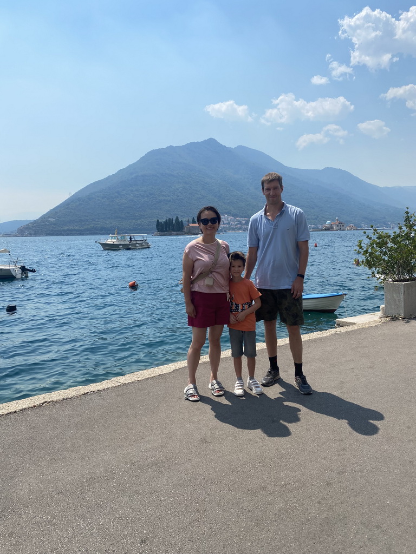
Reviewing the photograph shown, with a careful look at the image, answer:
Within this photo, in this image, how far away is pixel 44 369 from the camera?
32.1ft

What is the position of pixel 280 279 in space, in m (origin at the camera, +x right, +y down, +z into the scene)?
(0.79, 0.03, 4.26)

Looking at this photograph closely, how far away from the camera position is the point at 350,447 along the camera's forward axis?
297 cm

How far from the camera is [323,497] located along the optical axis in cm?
242

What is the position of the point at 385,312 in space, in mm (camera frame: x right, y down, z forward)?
(3513, 700, 7688)

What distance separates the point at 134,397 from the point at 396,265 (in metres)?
6.11

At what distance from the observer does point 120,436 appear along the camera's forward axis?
10.8ft

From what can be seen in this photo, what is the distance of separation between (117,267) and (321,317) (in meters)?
35.0

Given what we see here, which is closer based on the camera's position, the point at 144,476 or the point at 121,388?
the point at 144,476

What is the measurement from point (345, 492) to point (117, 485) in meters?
1.48

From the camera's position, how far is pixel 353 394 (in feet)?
13.1

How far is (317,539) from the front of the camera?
2100mm

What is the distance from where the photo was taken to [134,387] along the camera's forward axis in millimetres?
4438

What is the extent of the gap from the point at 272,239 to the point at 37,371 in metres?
7.77

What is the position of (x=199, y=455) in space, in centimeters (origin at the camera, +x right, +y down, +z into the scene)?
(-6, 135, 294)

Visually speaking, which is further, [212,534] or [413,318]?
[413,318]

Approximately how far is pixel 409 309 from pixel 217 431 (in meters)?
5.53

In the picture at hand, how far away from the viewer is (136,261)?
56375mm

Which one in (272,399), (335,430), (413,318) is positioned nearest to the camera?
(335,430)

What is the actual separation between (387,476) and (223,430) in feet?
4.26

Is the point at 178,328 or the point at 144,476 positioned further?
the point at 178,328

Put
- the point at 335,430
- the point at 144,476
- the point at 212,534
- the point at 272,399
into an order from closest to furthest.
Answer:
the point at 212,534, the point at 144,476, the point at 335,430, the point at 272,399

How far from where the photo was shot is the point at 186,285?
411cm
